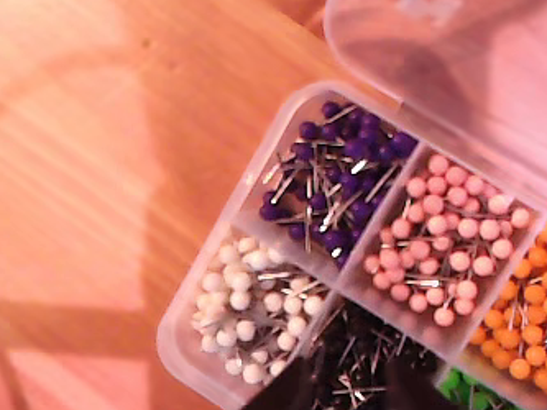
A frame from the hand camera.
distance camera the table at pixel (46, 25)
(A) 2cm (B) 4cm (C) 8cm (D) 17cm
D
the spot at (18, 287) further than 30cm from cam
(A) Yes (B) No
B
Quick one: depth of the spot at (229, 409)?
(A) 16cm (B) 8cm (C) 30cm (D) 4cm
A
Find the distance between the spot at (84, 199) and the camera.
(A) 27cm (B) 44cm (C) 17cm
C
Which is nearer to the camera, would you say: the spot at (150, 189) or the spot at (337, 276)?
(A) the spot at (150, 189) (B) the spot at (337, 276)
B
